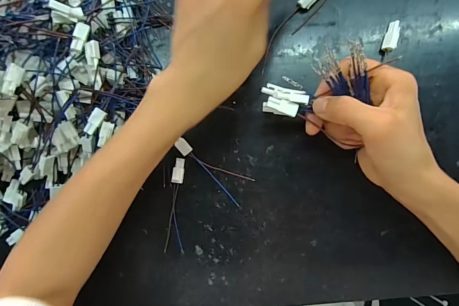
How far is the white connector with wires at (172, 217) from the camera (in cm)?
31.1
